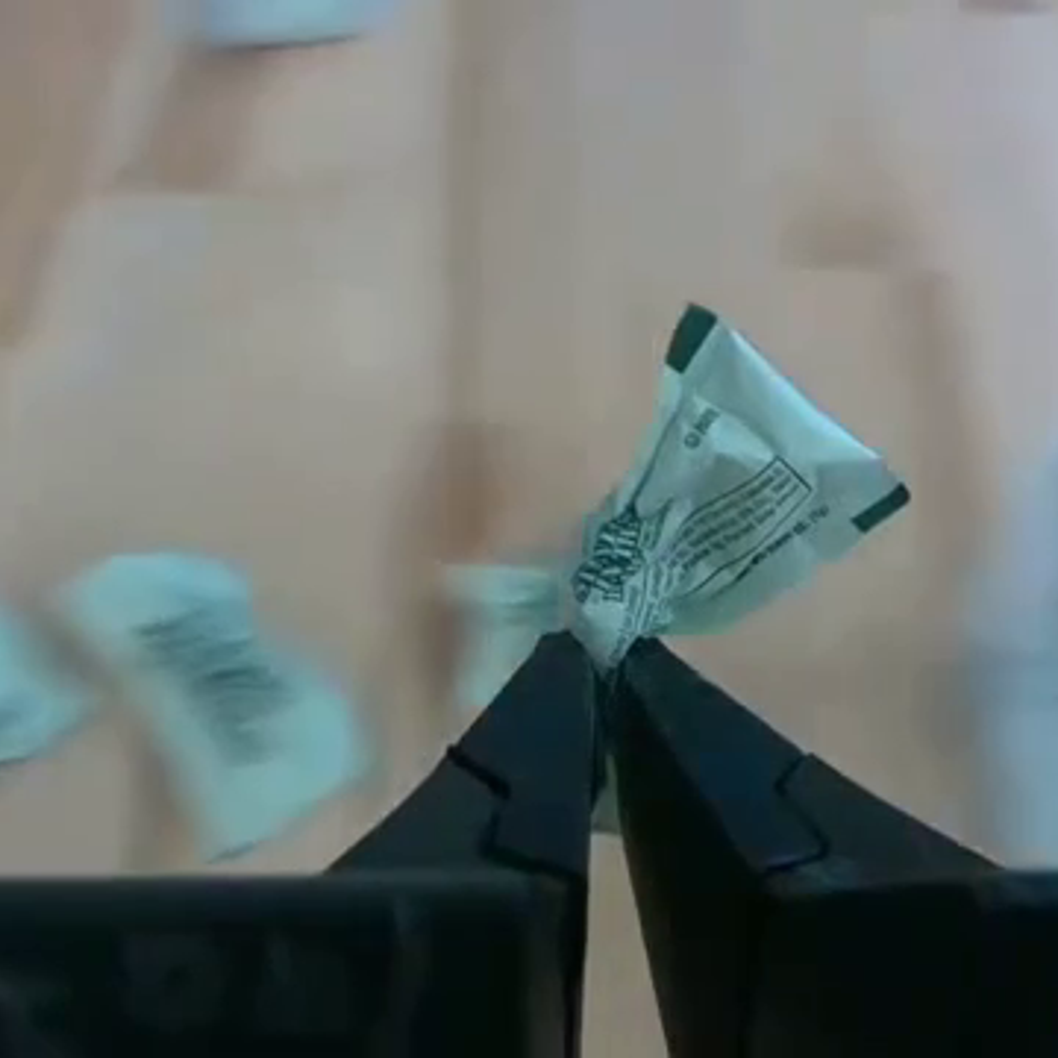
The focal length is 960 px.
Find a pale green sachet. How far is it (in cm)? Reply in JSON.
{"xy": [251, 718], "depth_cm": 17.9}
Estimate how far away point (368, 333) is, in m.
0.22
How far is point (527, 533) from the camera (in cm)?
20.4
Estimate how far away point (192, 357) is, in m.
0.22
